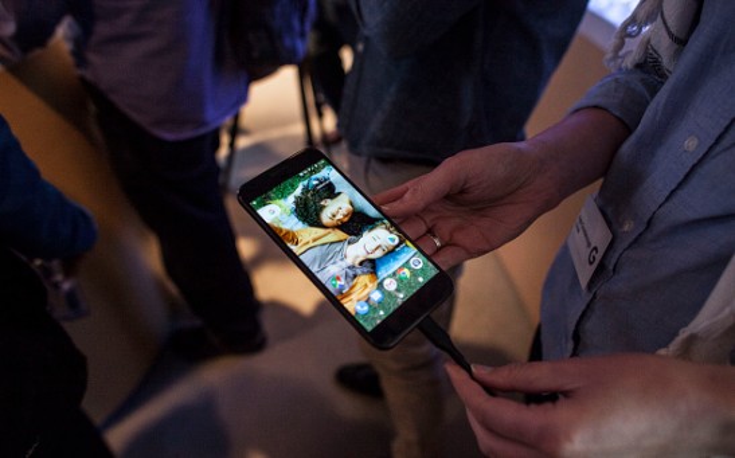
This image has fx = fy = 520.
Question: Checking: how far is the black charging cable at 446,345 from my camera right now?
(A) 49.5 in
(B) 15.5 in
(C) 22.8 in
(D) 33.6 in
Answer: (B) 15.5 in

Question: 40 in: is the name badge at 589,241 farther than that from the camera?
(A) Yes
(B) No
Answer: (B) No

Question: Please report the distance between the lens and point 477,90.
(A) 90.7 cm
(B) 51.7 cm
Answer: (B) 51.7 cm

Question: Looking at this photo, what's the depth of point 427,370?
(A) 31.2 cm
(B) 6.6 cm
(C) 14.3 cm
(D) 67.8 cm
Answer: (D) 67.8 cm

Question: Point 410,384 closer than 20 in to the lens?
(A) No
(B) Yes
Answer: (A) No

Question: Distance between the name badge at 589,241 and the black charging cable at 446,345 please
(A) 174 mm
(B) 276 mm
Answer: (A) 174 mm

